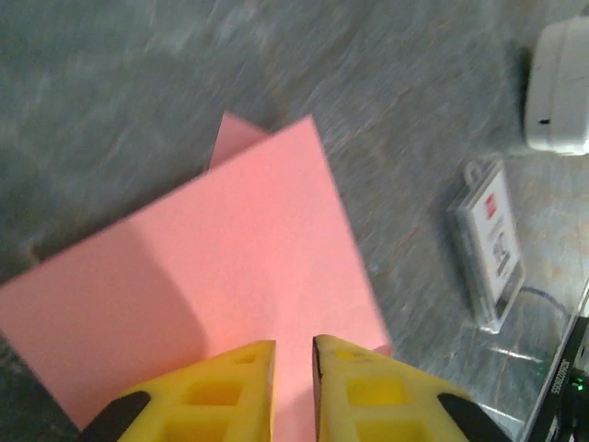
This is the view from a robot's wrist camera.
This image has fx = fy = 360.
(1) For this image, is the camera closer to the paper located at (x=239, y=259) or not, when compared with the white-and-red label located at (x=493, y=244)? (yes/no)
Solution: Yes.
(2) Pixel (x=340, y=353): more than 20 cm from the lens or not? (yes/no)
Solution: No.
